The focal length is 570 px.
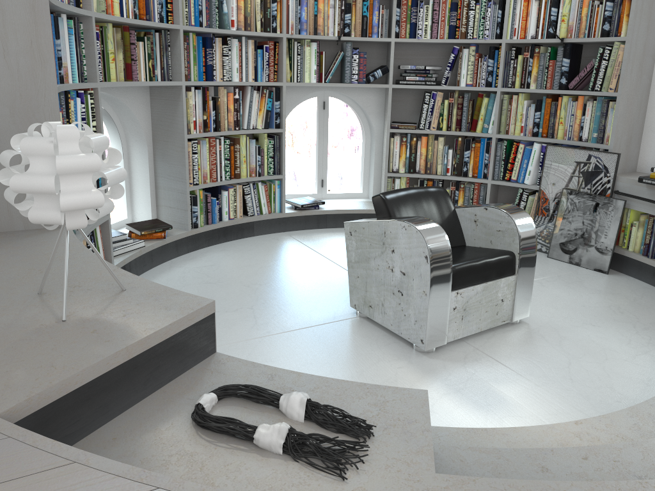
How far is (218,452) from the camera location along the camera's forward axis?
4.28ft

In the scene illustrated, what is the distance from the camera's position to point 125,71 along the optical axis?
3654 mm

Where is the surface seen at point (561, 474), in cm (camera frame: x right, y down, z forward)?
(63, 66, 152)

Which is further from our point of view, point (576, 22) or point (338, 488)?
point (576, 22)

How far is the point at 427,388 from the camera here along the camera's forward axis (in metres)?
2.57

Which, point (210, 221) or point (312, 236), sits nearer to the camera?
point (210, 221)

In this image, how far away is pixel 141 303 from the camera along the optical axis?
168 centimetres

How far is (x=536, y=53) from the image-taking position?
4494 millimetres

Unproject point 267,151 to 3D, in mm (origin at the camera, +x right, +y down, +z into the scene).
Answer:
(-510, -653, 4788)

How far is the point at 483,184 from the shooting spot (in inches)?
197

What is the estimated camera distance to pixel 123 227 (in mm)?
4391

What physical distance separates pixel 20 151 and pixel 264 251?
2947mm

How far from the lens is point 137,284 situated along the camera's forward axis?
1829 millimetres

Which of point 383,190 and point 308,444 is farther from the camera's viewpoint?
point 383,190

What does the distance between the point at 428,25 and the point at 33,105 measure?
3.43 m

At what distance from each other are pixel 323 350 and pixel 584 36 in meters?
3.10

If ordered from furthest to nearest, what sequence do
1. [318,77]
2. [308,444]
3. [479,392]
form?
[318,77] > [479,392] > [308,444]

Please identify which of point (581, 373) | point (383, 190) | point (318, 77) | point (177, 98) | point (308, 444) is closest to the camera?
point (308, 444)

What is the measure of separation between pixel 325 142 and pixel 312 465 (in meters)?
4.35

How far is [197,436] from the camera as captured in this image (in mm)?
1357

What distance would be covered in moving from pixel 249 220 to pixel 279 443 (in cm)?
357

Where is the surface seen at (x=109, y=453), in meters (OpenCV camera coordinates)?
(-0.50, 0.51, 1.29)

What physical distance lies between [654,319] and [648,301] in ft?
1.00
